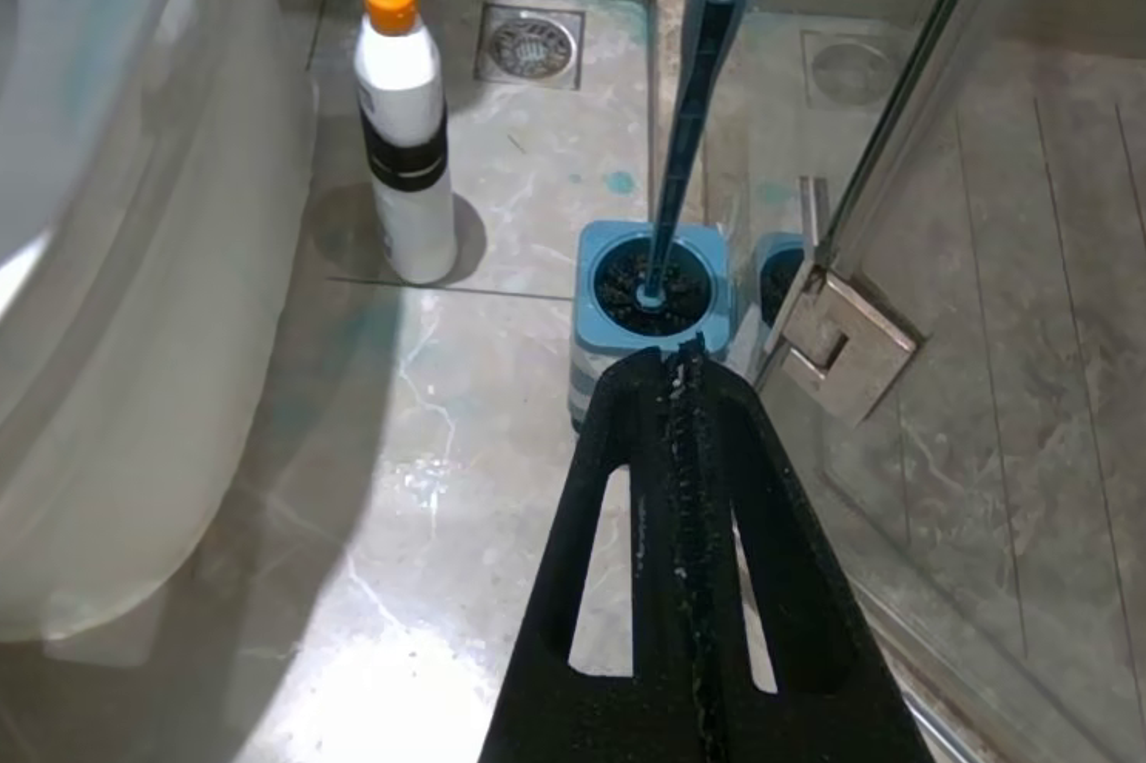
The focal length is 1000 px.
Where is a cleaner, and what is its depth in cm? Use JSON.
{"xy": [401, 94], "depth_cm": 65.7}
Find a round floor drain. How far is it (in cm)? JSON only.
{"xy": [531, 48], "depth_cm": 97.1}
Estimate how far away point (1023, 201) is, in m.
0.921
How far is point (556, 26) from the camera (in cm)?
98.7
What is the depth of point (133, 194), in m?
0.434
